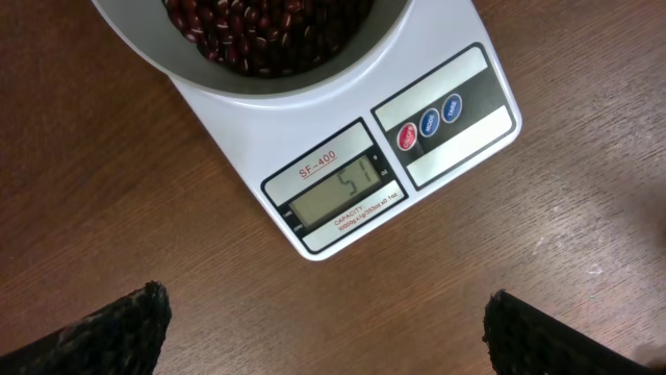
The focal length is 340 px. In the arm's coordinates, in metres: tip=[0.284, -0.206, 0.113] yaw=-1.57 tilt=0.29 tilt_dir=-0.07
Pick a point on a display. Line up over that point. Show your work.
Display: at (338, 191)
Spot straight below the gripper: (328, 215)
Gap right in the picture ≈ 0.006 m
Gap up in the picture ≈ 0.015 m
Picture right, in the arm's axes = (cos(yaw), sin(yaw)) = (cos(-1.57), sin(-1.57)) = (0.001, -1.000)
Picture up, in the arm's axes = (-sin(yaw), cos(yaw)) = (1.000, 0.001)
Move = gap right × picture right + gap up × picture up = 0.006 × (0.001, -1.000) + 0.015 × (1.000, 0.001) = (0.015, -0.006) m
Target = tip + move = (0.284, -0.206) + (0.015, -0.006) = (0.299, -0.212) m
Length of the move = √(0.015² + (-0.006)²) = 0.016 m
Lined up before moving (within 0.02 m)? 0.016 < 0.02, so yes
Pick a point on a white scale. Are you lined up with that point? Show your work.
White scale: at (343, 149)
Spot straight below the gripper: (328, 215)
Gap right in the picture ≈ 0.008 m
Gap up in the picture ≈ 0.039 m
Picture right, in the arm's axes = (cos(yaw), sin(yaw)) = (cos(-1.57), sin(-1.57)) = (0.001, -1.000)
Picture up, in the arm's axes = (-sin(yaw), cos(yaw)) = (1.000, 0.001)
Move = gap right × picture right + gap up × picture up = 0.008 × (0.001, -1.000) + 0.039 × (1.000, 0.001) = (0.039, -0.008) m
Target = tip + move = (0.284, -0.206) + (0.039, -0.008) = (0.323, -0.214) m
Length of the move = √(0.039² + (-0.008)²) = 0.040 m
Lined up (within 0.02 m)? 0.040 ≥ 0.02, so no
